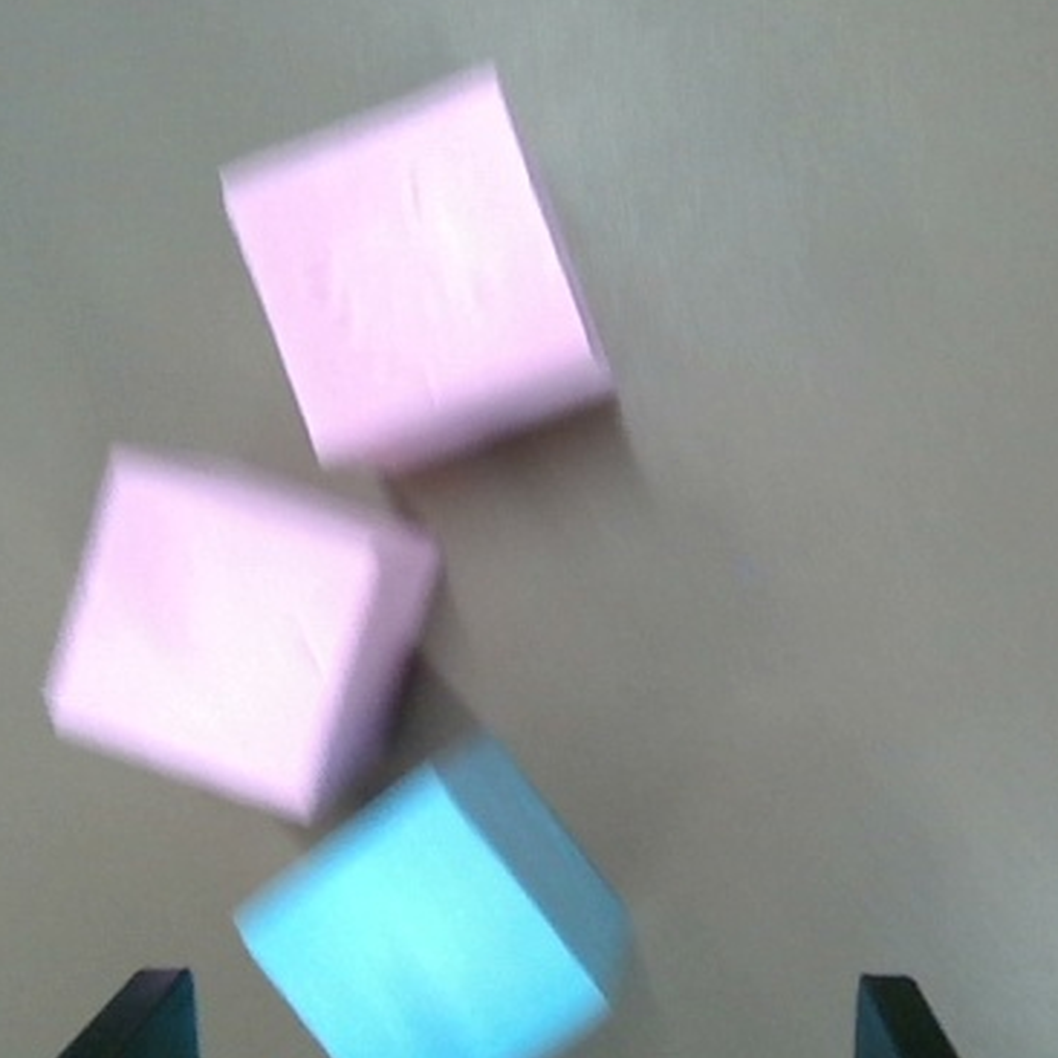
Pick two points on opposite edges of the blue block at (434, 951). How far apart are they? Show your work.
True size ≈ 7.8 cm
Opposite edges: (320, 1041), (573, 844)
Size in the image = √((573 − 320)² + (1041 − 844)²) = 321 px
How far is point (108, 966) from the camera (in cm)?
31.6
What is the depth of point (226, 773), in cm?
24.6
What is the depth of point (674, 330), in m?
0.29
